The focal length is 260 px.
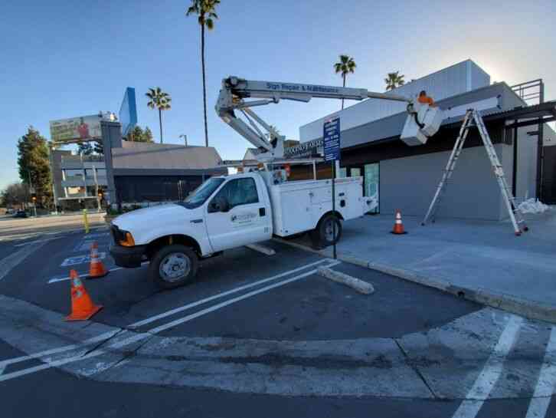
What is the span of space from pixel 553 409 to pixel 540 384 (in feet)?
1.00

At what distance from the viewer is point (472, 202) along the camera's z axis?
32.2 ft

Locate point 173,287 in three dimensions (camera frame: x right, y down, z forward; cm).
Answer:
(-212, 160, 533)

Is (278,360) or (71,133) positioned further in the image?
(71,133)

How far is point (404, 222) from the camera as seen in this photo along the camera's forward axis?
10281 millimetres

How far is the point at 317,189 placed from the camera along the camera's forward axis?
7.07 meters

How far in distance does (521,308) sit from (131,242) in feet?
20.6

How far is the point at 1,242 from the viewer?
13.0 metres

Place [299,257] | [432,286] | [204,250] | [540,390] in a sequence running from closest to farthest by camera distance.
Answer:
[540,390] < [432,286] < [204,250] < [299,257]

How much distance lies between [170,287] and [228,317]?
1.90m

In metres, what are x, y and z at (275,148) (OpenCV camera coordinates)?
(-0.09, -2.01, 8.70)

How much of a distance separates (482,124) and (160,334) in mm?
10056

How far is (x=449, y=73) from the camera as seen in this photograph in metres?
11.4

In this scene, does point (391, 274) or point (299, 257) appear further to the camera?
point (299, 257)

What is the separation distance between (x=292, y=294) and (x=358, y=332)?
4.94ft

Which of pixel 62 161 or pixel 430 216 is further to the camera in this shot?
pixel 62 161

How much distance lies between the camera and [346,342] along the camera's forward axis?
10.6 ft

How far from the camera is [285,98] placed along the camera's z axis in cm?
770

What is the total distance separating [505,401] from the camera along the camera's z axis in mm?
2260

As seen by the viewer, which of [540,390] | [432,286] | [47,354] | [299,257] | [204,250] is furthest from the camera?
[299,257]

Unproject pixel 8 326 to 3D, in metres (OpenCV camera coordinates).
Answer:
(-4.37, 1.90, 4.25)

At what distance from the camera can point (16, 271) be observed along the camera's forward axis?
752 centimetres

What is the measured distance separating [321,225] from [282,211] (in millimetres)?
1396
